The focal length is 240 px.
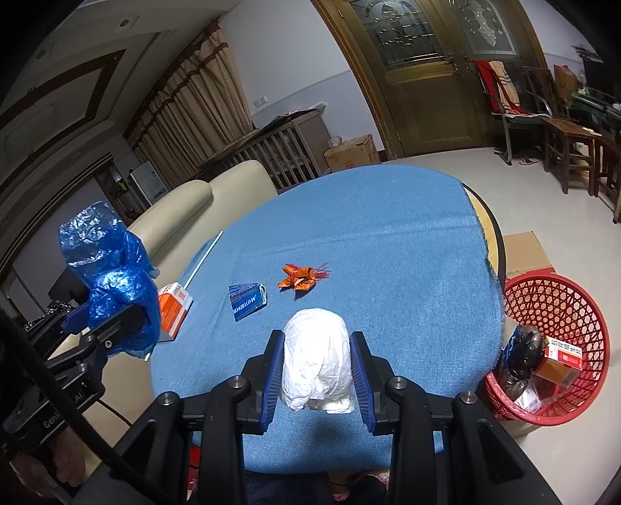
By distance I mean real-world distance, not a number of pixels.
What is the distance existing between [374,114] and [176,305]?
2566 mm

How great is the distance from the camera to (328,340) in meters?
0.104

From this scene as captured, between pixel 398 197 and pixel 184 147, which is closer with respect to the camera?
pixel 398 197

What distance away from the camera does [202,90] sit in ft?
7.434

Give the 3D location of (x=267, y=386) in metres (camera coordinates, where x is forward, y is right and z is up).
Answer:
(0.075, -0.016, -0.040)

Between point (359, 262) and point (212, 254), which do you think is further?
point (212, 254)

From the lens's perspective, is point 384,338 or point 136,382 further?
point 136,382

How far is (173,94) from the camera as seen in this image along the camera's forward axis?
2348 millimetres

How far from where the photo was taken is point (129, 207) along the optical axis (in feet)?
10.880

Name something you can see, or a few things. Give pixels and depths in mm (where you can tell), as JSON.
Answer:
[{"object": "orange wrapper", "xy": [299, 277], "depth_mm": 404}, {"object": "orange box", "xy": [174, 307], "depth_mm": 498}, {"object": "crumpled white paper wad", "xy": [316, 357], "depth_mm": 99}, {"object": "blue-clothed bench", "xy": [368, 218], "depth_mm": 487}, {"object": "blue packet", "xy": [247, 301], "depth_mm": 426}, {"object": "blue plastic bag", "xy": [112, 272]}]

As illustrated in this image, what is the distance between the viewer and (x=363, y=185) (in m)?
0.631

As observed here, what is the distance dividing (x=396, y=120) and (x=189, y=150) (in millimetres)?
3142

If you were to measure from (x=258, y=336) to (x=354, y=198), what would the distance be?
16.45 inches

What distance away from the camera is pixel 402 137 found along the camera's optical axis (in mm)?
2229

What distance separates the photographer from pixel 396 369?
236 mm

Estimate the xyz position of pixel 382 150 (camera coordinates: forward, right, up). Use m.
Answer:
(2.386, 0.785, 1.381)

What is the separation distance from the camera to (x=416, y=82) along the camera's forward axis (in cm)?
168.5

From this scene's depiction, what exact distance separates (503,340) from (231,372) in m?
0.419
